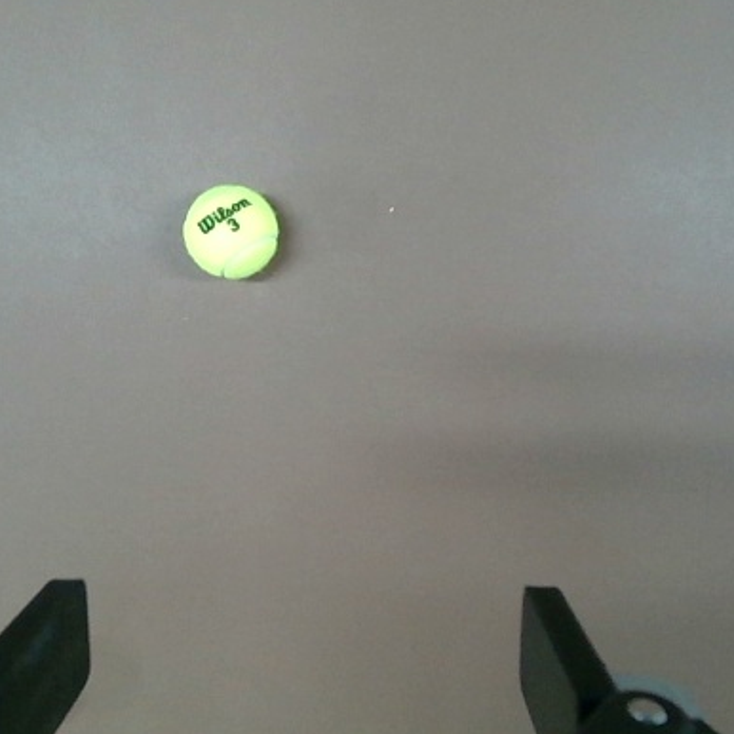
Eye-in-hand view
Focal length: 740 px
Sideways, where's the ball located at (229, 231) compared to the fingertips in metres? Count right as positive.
-0.076
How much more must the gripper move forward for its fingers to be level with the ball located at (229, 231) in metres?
0.364
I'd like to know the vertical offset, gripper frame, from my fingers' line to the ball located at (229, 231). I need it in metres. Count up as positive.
0.113
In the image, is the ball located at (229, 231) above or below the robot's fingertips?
above
